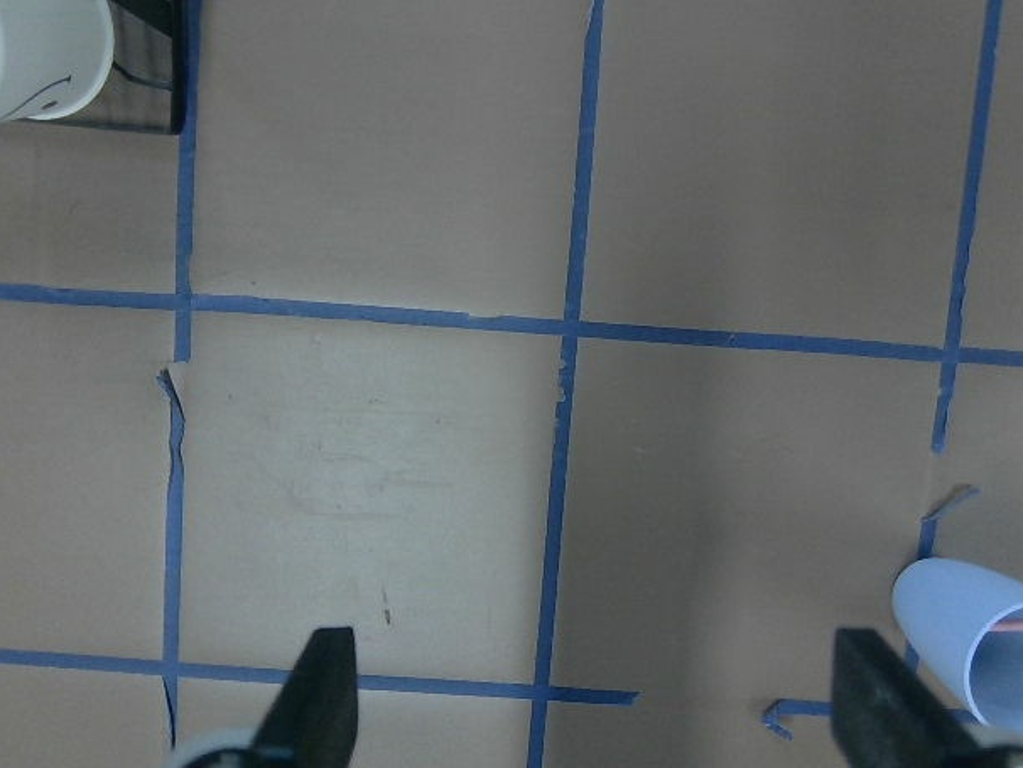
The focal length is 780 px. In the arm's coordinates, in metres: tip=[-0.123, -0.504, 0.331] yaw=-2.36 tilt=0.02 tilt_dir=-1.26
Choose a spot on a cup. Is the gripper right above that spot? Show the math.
Cup: pixel (949, 603)
Spot straight below the gripper: (542, 411)
Error right in the picture ≈ 0.230 m
Error up in the picture ≈ -0.107 m
Picture right, in the arm's axes = (cos(yaw), sin(yaw)) = (cos(-2.36), sin(-2.36)) = (-0.710, -0.704)
Picture up, in the arm's axes = (-sin(yaw), cos(yaw)) = (0.704, -0.710)
Move = error right * picture right + error up * picture up = 0.230 * (-0.710, -0.704) + (-0.107) * (0.704, -0.710) = (-0.239, -0.086) m
Target = tip + move = (-0.123, -0.504) + (-0.239, -0.086) = (-0.362, -0.590) m
Length of the move = sqrt((-0.239)^2 + (-0.086)^2) = 0.254 m
Lined up (within 0.02 m)? 0.254 >= 0.02, so no
